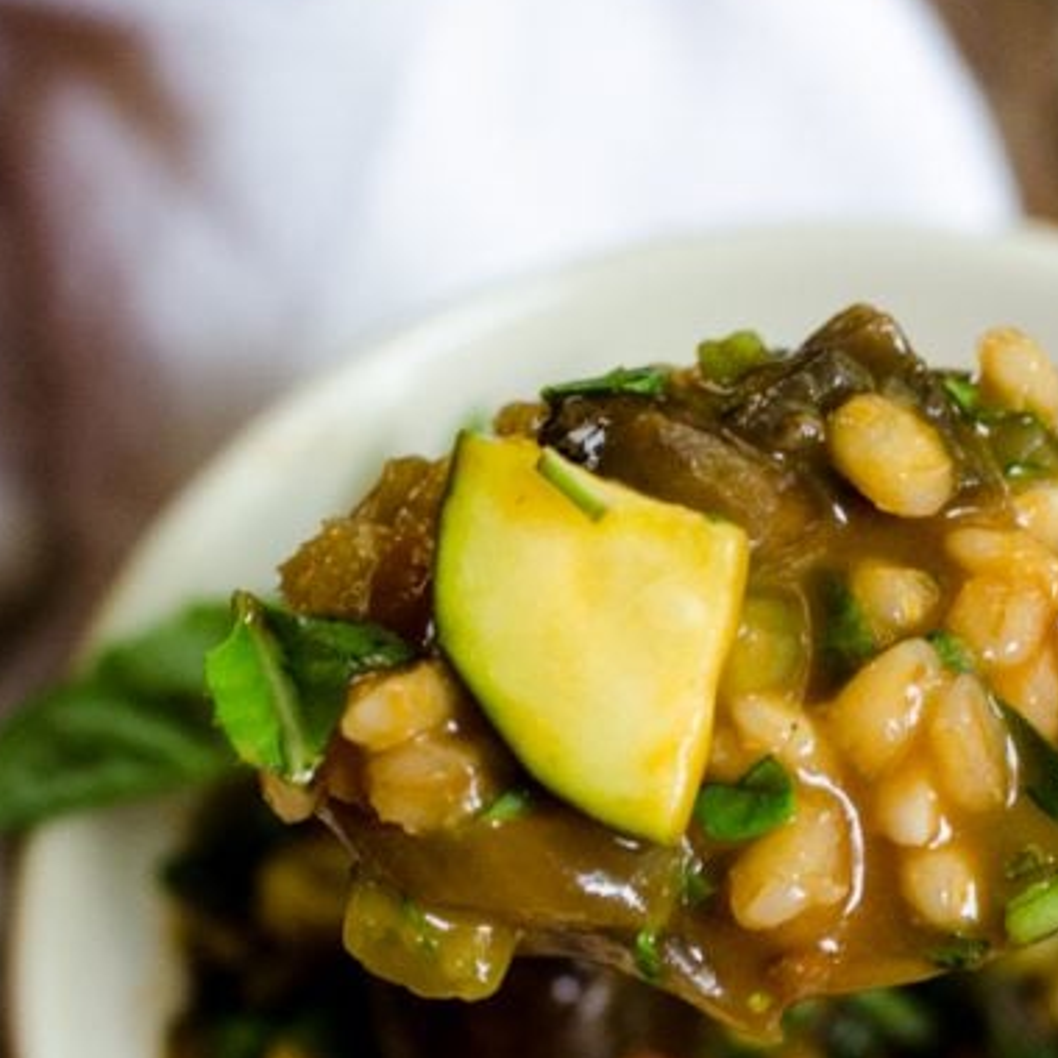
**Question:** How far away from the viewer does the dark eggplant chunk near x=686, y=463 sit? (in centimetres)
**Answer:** 29.8 centimetres

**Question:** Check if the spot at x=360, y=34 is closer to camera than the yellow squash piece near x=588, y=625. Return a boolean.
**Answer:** false

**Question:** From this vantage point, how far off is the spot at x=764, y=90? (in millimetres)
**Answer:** 443 millimetres

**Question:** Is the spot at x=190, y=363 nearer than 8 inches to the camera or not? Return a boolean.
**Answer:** false

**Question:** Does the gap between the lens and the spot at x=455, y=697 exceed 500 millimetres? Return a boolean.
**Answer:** false

